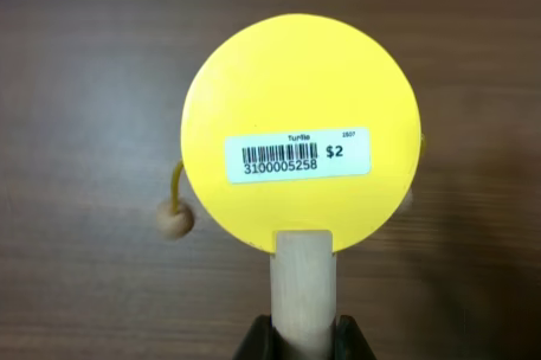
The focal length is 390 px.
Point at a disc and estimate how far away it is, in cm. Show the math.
Position in the image: (301, 124)
Endpoints: (181, 133), (419, 133)
Size in pixels = 419 - 181 = 238 px
True size: about 5.3 cm
Distance = focal length * true size / size in pixels = 390 * 5.3 / 238 = 8.7 cm
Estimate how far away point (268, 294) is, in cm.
23.3
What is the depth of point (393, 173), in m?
0.086
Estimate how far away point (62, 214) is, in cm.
23.5
